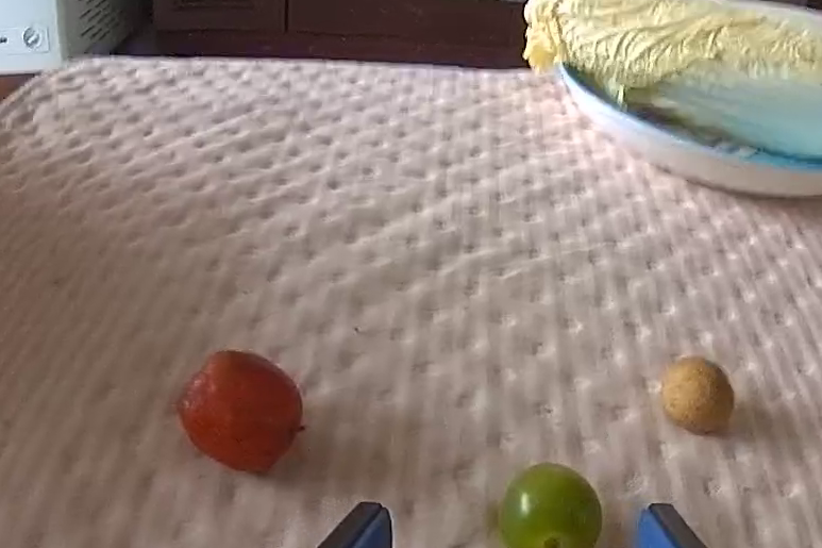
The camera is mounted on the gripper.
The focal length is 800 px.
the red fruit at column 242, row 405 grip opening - 32 mm.
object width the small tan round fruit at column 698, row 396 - 23 mm.
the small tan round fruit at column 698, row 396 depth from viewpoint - 240 mm.
